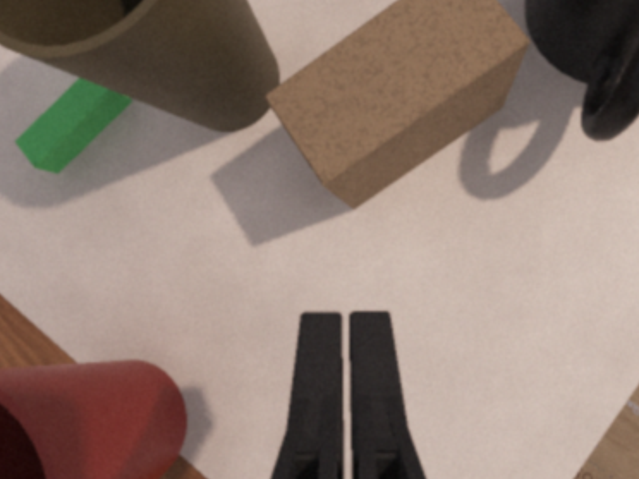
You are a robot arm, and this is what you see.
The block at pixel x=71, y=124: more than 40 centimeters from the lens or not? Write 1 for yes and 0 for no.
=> 0
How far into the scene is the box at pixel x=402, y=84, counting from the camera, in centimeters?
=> 15.3 centimeters.
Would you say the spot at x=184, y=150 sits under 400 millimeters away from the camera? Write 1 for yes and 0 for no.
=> 1
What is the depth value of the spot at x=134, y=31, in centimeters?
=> 12.7 centimeters.
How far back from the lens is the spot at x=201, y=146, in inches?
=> 9.4 inches.
